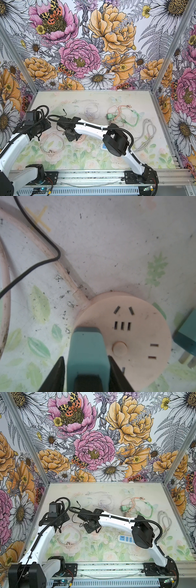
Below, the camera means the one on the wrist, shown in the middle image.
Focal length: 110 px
<question>how do i move the hand so it points straight at the round power strip at pixel (140, 331), left/right and up/down</question>
<answer>51 mm to the right and 15 mm up</answer>
<question>How far does the TCP still need to travel forward to reach the level of the round power strip at pixel (140, 331)?</question>
<answer>about 18 mm</answer>
